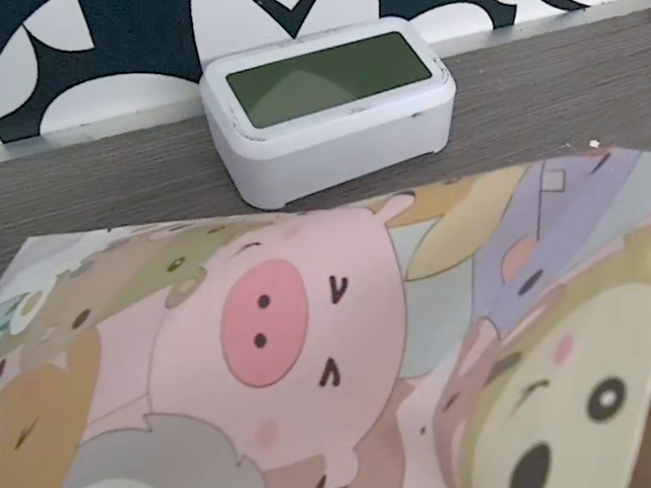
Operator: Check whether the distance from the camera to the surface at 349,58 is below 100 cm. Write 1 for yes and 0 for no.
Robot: 1
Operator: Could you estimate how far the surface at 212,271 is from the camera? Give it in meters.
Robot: About 0.207 m.
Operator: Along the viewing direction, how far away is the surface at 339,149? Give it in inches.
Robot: About 15.8 in.
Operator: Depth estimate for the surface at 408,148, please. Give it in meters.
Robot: About 0.426 m.
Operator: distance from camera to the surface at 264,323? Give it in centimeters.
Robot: About 17.7 cm.
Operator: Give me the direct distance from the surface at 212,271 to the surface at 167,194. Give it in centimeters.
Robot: About 23.1 cm.
